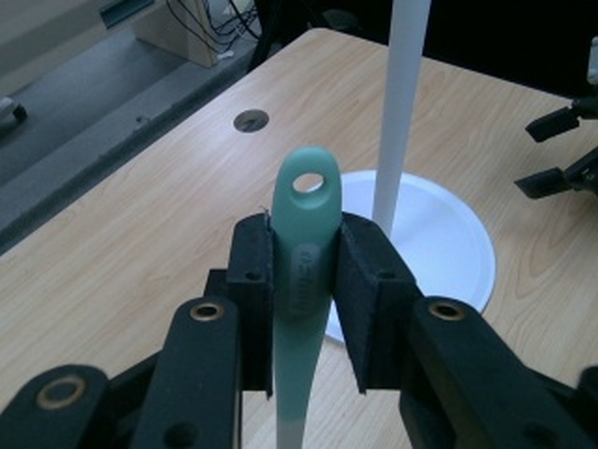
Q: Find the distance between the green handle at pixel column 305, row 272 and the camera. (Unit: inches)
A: Roughly 4.3 in from the viewpoint.
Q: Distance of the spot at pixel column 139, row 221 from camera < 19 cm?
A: No.
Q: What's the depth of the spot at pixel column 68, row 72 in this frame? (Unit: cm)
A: It's roughly 184.3 cm from the lens.
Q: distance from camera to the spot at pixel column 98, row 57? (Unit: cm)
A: Roughly 189.6 cm.
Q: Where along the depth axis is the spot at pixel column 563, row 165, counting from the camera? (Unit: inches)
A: Maybe 18.2 in.
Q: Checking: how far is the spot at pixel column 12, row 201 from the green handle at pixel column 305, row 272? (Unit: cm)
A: Just about 160.1 cm.
